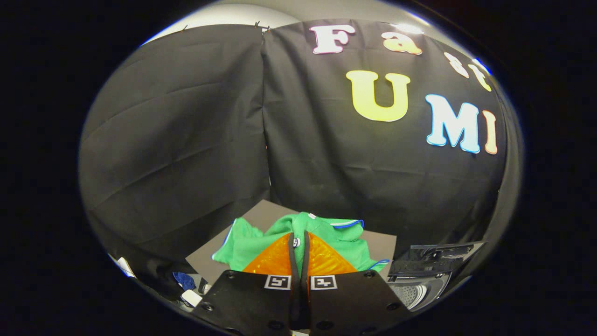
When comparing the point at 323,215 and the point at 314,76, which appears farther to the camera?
the point at 323,215

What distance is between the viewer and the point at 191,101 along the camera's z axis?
472 mm

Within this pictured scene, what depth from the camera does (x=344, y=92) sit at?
64.8 cm

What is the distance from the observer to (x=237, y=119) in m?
0.68

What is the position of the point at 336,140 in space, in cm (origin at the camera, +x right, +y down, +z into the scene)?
(17.7, -20.4, 76.7)

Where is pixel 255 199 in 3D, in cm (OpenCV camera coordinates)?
(-28.8, 17.3, 89.1)

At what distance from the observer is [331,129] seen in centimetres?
75.3

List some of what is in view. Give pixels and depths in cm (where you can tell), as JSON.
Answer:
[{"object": "washing machine", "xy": [419, 280]}, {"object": "green shirt", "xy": [336, 231]}, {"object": "cloth-walled recording booth", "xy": [186, 140], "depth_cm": 52.3}, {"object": "small table", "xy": [266, 214], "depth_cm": 38.3}]

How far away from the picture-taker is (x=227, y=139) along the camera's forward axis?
679mm

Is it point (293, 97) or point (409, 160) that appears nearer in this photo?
point (409, 160)

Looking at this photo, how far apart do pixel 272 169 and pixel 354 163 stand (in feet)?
1.58

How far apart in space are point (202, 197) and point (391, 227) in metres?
1.11

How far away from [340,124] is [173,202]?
0.95m

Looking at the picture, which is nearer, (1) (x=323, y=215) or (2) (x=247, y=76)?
(2) (x=247, y=76)

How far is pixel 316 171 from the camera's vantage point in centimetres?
87.9

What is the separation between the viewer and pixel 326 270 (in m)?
0.08

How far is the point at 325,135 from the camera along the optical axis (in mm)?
782

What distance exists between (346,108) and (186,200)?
955 millimetres
